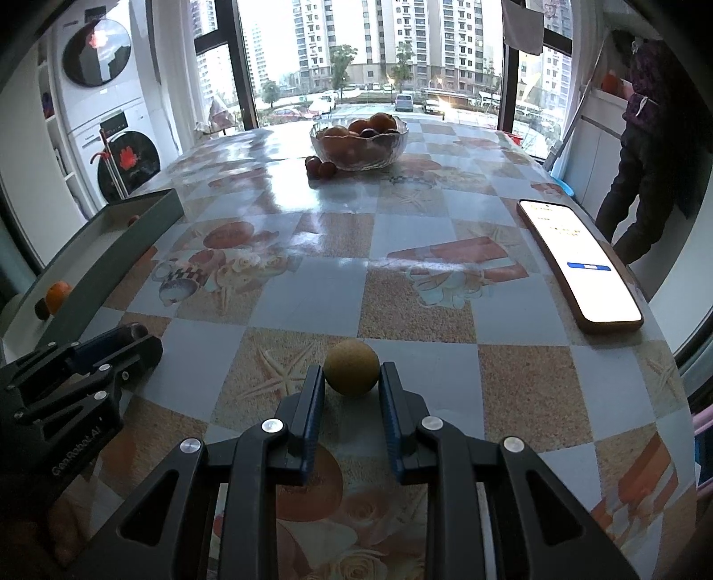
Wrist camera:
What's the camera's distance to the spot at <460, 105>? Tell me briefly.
2206 mm from the camera.
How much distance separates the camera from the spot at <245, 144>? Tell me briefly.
Roughly 468 mm from the viewpoint.
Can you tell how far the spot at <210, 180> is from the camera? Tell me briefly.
Approximately 343 mm.
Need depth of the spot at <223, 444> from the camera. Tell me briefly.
Looks like 69 mm.
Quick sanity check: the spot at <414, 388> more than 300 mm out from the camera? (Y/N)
N
